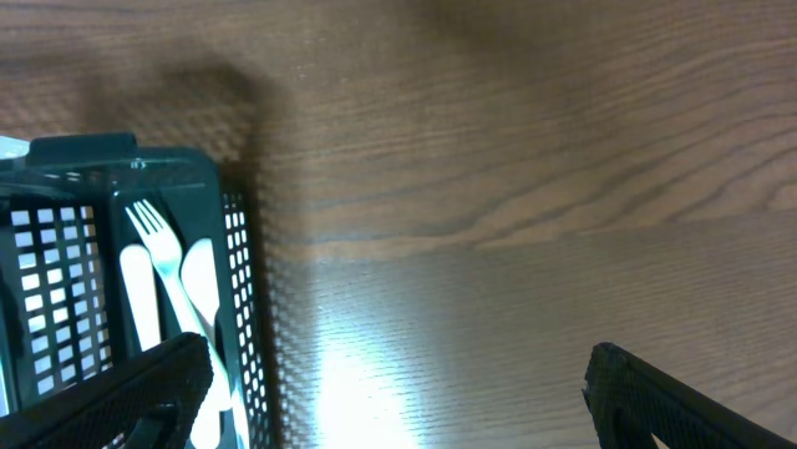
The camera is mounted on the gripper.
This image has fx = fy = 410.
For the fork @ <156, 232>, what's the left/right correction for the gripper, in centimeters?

17.2 cm to the left

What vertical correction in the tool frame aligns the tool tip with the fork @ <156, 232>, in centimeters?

5.5 cm down

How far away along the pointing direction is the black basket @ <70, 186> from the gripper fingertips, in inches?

about 6.5 in

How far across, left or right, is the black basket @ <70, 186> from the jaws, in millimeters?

204 mm to the left

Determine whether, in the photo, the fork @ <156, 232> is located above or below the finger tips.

above

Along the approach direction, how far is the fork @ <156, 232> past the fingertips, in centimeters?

about 18.6 cm

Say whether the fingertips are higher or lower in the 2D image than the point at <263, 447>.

higher

